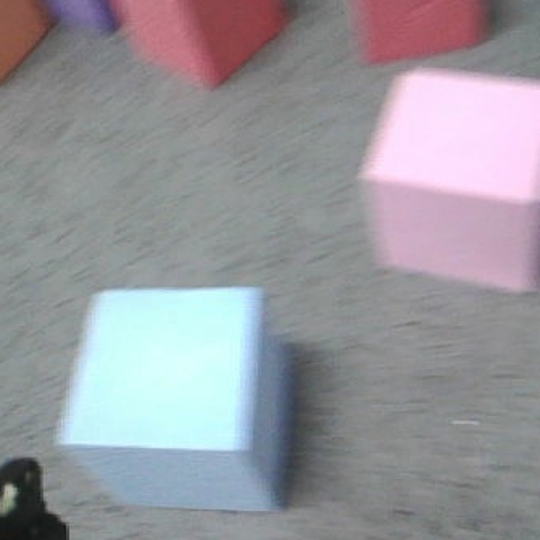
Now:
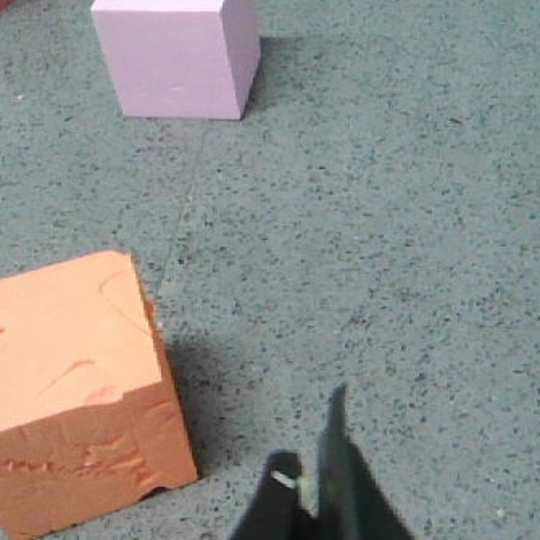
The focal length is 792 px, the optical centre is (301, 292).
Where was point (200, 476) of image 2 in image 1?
out of view
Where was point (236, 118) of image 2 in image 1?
[527, 291]
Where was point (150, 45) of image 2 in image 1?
[440, 214]
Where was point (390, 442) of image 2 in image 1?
out of view
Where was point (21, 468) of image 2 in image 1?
out of view
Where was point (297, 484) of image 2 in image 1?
on the gripper
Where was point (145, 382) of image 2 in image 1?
out of view
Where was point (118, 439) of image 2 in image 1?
out of view
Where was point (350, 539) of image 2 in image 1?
on the gripper
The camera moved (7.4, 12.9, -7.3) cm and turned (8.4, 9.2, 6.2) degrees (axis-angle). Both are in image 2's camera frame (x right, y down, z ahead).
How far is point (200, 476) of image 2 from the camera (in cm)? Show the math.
Match in image 1: out of view, so can't triangulate
Estimated depth: about 27.1 cm
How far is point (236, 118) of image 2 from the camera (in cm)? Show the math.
Match in image 1: (527, 291)
Lens distortion: small
Without the rotation = (527, 291) rotated by (-8.4, -9.2, -6.2) degrees = (401, 389)
Parallax in y = 389 - 118 = 271 px
Pixels from centre = 389 - 292 = 97 px
Depth = (focal length * move down - pixels from centre * move ahead) / parallax = (792 * 12.9 - 97 * (-7.3)) / 271 = (10216.8 - (-708.1)) / 271 = 10924.9 / 271 = 40.3 cm
